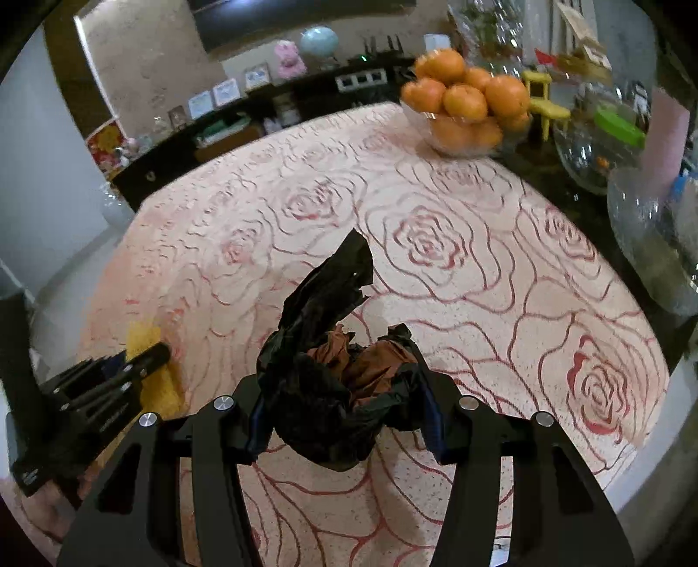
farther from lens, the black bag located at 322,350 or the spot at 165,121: the spot at 165,121
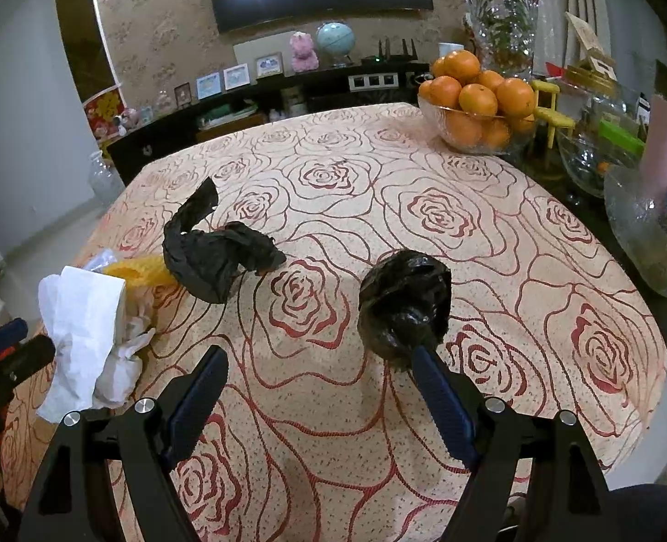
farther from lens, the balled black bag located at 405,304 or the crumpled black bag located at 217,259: the crumpled black bag
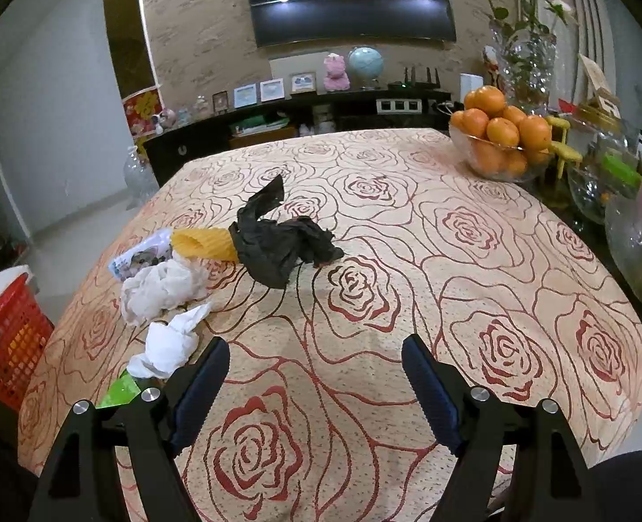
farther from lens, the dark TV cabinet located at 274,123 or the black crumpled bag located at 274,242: the dark TV cabinet
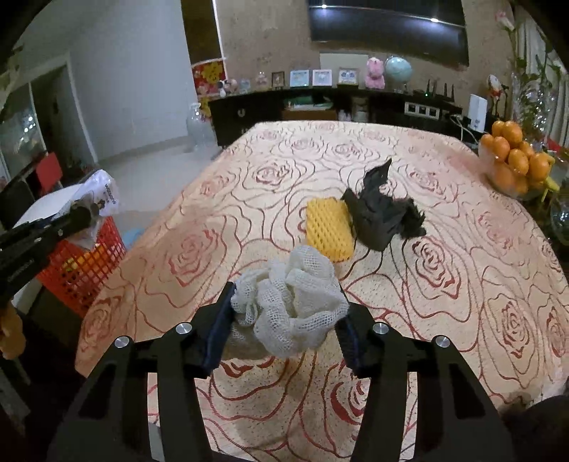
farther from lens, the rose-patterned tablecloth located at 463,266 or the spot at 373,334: the rose-patterned tablecloth located at 463,266
